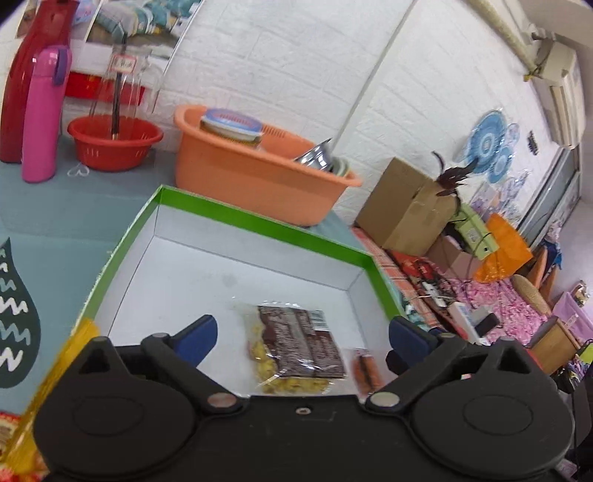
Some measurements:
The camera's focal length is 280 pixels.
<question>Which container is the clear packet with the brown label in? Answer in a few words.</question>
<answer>The white box with green edges</answer>
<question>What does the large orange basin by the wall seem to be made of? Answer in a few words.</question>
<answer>Plastic</answer>
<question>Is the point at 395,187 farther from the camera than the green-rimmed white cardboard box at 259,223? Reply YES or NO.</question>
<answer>YES.</answer>
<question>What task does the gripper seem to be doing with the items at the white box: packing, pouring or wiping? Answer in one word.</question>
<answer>Packing</answer>
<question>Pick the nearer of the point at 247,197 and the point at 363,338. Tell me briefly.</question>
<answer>Should be the point at 363,338.</answer>
